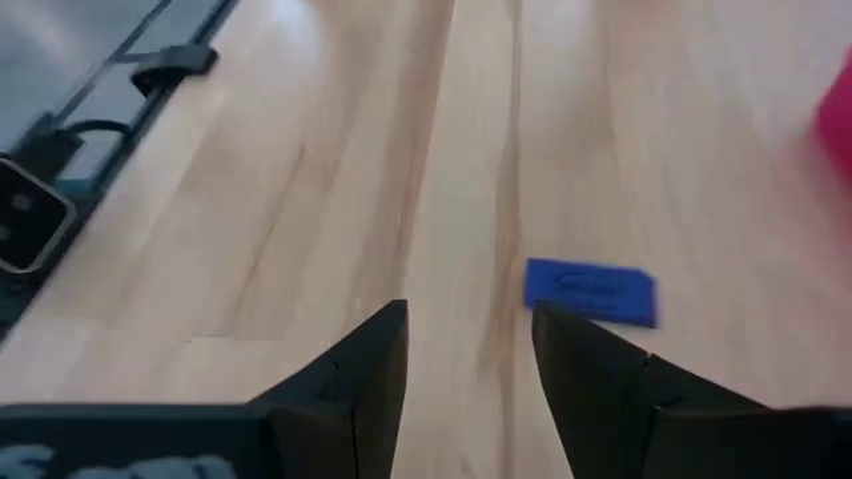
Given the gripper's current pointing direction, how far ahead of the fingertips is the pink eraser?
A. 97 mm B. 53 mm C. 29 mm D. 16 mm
A.
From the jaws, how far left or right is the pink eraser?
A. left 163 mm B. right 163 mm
B.
